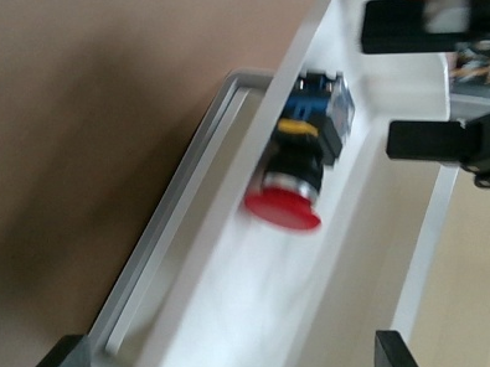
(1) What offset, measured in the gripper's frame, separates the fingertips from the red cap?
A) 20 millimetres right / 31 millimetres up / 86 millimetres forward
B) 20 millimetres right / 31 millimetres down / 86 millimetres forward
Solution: A) 20 millimetres right / 31 millimetres up / 86 millimetres forward
